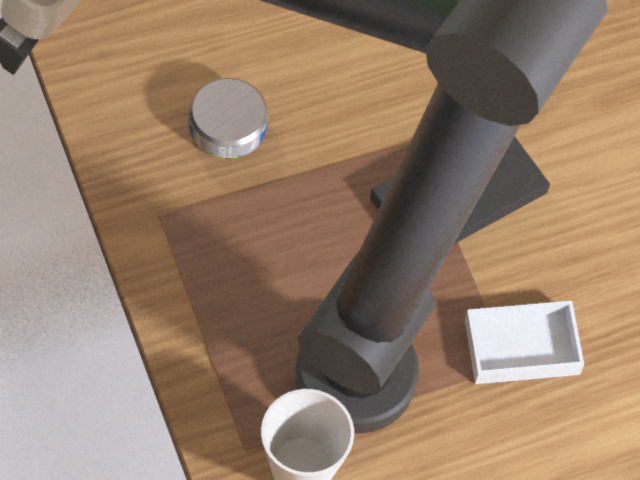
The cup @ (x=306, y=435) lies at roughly 2.3 m from the camera.
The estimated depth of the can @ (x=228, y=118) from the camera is 2.4 m.
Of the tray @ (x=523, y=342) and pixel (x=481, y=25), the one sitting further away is the tray @ (x=523, y=342).
